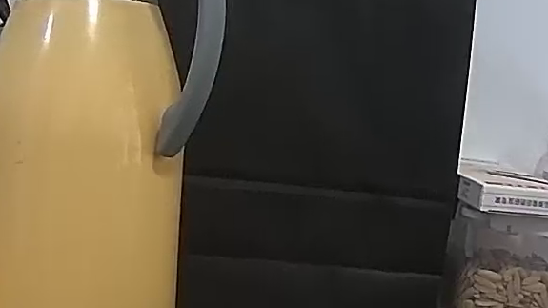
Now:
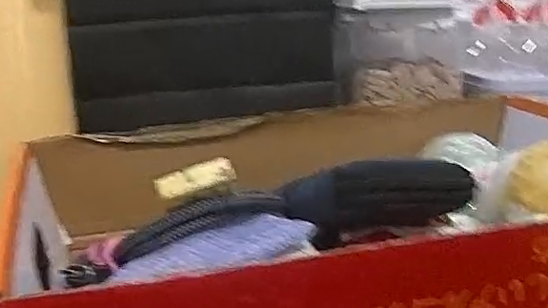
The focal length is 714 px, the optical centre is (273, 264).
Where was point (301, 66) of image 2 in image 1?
[415, 258]
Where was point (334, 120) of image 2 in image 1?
out of view
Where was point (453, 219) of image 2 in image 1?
out of view
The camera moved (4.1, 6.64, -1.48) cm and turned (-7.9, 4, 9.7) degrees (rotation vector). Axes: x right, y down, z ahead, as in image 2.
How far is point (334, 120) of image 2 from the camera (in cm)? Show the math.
Match in image 1: out of view, so can't triangulate
Estimated depth ≈ 44.6 cm
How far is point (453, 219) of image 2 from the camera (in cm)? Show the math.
Match in image 1: out of view, so can't triangulate
Estimated depth ≈ 33.5 cm
